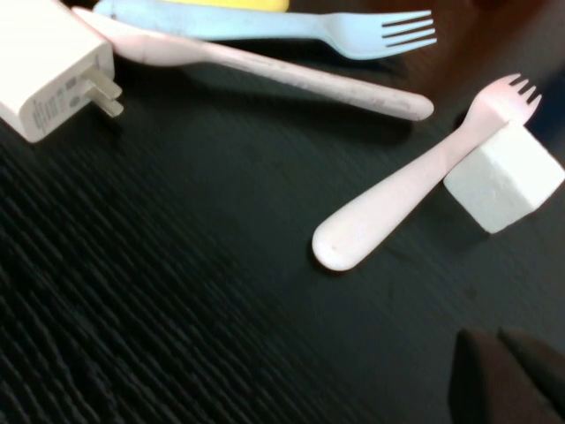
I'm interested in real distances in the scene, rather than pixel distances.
Euclidean distance pixel 229,120 to pixel 467,198:
11.2 cm
less depth (pixel 499,29 vs pixel 229,120):
pixel 229,120
sensor-to-pixel 438,186 distance:
24.7 cm
pixel 306,211 camera distance:
22.6 cm
estimated depth of pixel 467,198:
24.2 cm
depth at pixel 237,265:
21.0 cm
est. distance pixel 237,265 to pixel 306,211:
3.9 cm
distance between pixel 438,186 and pixel 253,142:
8.7 cm
